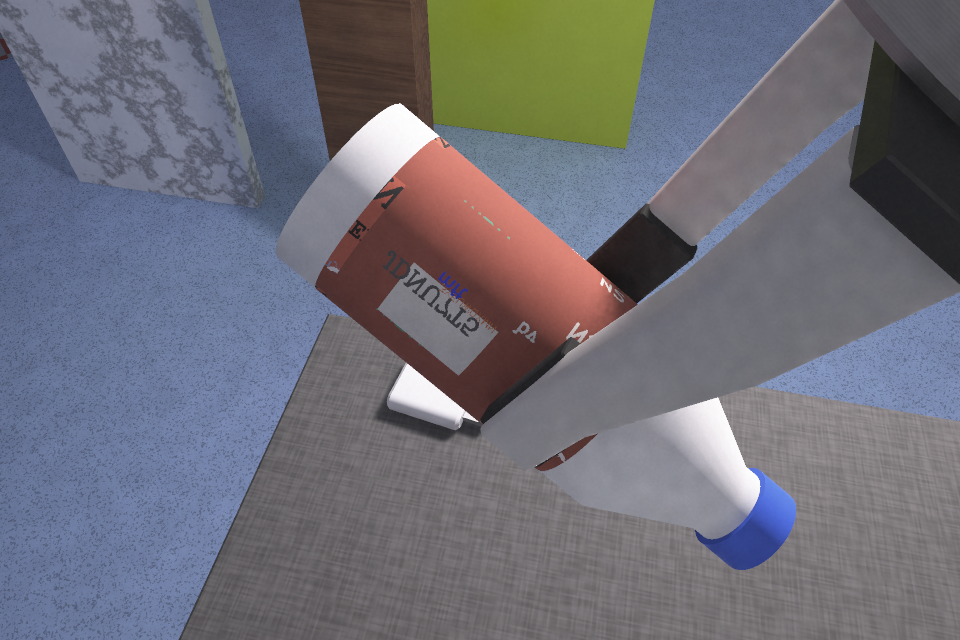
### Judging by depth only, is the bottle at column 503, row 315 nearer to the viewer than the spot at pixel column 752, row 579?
yep

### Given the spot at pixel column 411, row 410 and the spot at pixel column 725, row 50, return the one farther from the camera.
the spot at pixel column 725, row 50

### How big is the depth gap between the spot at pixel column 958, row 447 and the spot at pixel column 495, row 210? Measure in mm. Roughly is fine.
approximately 230 mm

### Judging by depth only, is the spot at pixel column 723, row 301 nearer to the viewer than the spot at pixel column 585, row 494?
yep

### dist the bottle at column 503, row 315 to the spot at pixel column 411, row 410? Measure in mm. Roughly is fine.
approximately 251 mm

